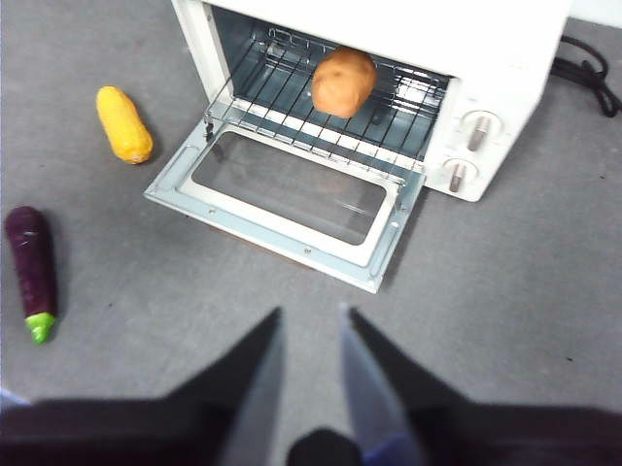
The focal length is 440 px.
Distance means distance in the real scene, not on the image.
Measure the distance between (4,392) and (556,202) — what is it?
0.665 m

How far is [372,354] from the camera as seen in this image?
0.320ft

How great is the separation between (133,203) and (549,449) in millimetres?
571

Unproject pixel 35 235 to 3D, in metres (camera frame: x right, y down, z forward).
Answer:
(-0.323, 0.004, 0.501)

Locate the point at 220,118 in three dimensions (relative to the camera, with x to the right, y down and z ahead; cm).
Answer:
(-12.7, -14.5, 56.2)

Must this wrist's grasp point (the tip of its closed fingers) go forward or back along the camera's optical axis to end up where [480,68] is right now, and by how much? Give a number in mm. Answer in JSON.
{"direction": "forward", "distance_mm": 236}

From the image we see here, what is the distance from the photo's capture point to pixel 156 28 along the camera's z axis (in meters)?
0.691

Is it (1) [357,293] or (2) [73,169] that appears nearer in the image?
(1) [357,293]

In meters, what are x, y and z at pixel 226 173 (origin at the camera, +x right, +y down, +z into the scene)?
(-0.121, -0.077, 0.575)

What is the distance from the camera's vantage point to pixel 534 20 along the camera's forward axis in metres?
0.393

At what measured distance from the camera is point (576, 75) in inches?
24.22

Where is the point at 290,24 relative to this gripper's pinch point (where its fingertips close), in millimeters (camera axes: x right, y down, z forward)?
(-26, -213, 264)

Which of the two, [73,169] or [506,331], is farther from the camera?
[73,169]

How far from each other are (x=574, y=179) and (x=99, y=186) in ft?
1.995

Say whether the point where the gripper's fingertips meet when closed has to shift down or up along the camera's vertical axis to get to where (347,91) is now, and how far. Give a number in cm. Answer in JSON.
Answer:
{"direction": "up", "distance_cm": 17.1}

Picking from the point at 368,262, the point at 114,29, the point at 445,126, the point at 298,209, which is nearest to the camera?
the point at 445,126

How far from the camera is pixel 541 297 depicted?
494 mm

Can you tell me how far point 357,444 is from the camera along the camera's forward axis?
0.096 metres

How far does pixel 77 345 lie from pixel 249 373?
18.73 inches

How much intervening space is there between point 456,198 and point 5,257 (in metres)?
0.554

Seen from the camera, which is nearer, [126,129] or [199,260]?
[199,260]

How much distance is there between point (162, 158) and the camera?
58.6 centimetres

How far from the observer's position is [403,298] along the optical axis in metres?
0.498

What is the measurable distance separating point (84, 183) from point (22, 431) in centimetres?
59.0

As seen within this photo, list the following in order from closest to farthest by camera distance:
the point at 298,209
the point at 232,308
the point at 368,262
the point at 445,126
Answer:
the point at 445,126 → the point at 368,262 → the point at 232,308 → the point at 298,209

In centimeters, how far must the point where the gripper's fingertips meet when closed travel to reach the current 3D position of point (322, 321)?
36.4

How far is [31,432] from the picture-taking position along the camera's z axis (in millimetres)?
52
